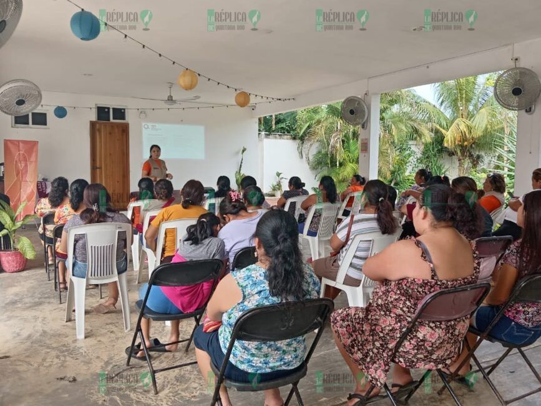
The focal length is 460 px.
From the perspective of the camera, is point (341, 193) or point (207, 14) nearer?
point (207, 14)

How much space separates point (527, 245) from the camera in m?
2.18

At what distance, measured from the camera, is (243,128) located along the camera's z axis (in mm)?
12580

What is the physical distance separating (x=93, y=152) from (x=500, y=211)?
9047mm

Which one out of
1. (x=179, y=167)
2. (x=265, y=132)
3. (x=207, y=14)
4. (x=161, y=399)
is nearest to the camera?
(x=161, y=399)

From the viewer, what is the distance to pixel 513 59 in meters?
5.84

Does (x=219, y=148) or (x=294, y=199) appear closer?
(x=294, y=199)

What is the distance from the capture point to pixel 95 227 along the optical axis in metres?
3.24

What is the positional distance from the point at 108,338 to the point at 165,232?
2.71 feet

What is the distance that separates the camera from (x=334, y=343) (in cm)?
316

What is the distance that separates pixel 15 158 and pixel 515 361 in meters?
8.96

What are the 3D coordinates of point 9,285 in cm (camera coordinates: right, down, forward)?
(-258, 81, 468)

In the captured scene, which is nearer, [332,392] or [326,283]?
[332,392]

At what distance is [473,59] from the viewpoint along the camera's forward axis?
6377mm

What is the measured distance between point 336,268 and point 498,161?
901 centimetres

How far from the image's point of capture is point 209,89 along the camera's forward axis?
9.66 m

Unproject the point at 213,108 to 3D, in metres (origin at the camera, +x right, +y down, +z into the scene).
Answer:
(-1.50, -2.46, 12.13)

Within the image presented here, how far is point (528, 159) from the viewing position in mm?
5744

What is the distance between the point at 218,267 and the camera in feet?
8.14

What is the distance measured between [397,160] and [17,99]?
865cm

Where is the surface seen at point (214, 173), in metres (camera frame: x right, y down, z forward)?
(-1.47, -0.77, 12.30)

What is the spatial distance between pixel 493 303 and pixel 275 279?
4.05 feet

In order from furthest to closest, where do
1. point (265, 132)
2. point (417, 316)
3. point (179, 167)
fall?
point (265, 132) → point (179, 167) → point (417, 316)
